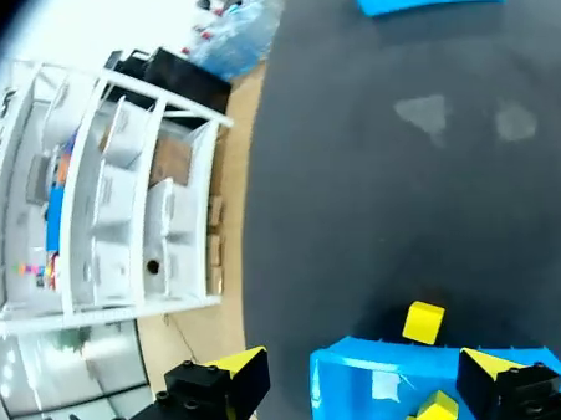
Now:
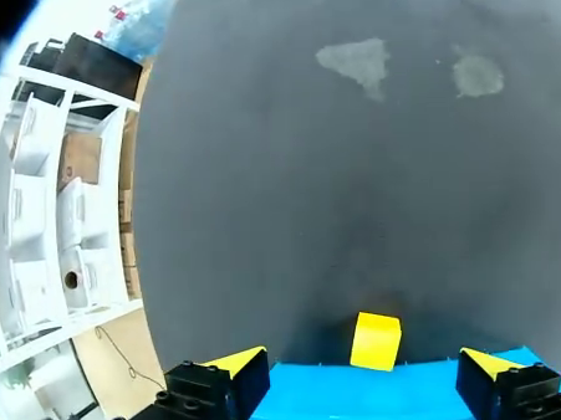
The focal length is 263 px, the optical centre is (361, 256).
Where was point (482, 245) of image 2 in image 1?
[511, 257]
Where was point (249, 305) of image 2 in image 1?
[332, 288]
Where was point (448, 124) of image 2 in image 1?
[489, 163]
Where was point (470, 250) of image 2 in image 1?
[502, 260]
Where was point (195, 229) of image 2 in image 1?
[296, 228]
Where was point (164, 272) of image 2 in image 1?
[264, 259]
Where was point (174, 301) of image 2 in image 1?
[269, 281]
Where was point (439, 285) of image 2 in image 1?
[476, 285]
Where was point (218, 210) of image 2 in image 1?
[316, 216]
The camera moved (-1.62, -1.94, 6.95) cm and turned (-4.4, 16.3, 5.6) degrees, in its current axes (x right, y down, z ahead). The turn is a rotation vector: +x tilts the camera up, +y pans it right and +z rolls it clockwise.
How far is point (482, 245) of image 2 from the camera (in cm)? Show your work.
Match in image 1: (511, 257)
Lens distortion: too large to triangulate
Estimated depth ≈ 18.1 cm
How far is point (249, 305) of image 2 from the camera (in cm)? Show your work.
Match in image 1: (332, 288)
Lens distortion: too large to triangulate
Estimated depth ≈ 20.1 cm
